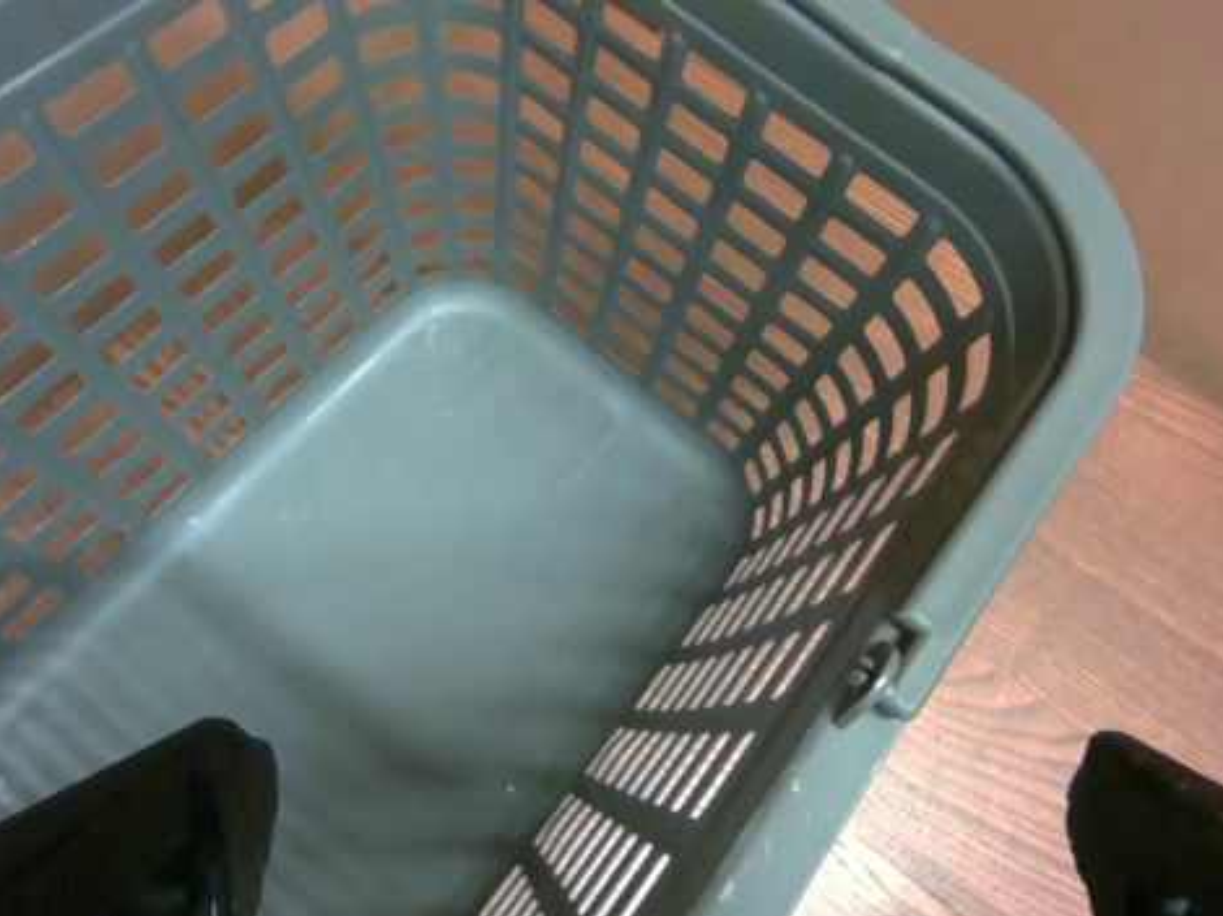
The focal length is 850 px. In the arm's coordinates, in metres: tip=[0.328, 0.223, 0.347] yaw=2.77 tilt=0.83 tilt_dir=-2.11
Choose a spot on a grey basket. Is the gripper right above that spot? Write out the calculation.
Grey basket: at (971, 310)
Spot straight below the gripper: (537, 785)
Error right in the image: about 0.122 m
Error up in the image: about 0.142 m
Image right, in the arm's axes = (cos(yaw), sin(yaw)) = (cos(2.77), sin(2.77)) = (-0.932, 0.363)
Image up, in the arm's axes = (-sin(yaw), cos(yaw)) = (-0.363, -0.932)
Move = error right * image right + error up * image up = 0.122 * (-0.932, 0.363) + 0.142 * (-0.363, -0.932) = (-0.165, -0.088) m
Target = tip + move = (0.328, 0.223) + (-0.165, -0.088) = (0.163, 0.135) m
Length of the move = sqrt((-0.165)^2 + (-0.088)^2) = 0.187 m
Lined up (within 0.02 m)? 0.187 >= 0.02, so no
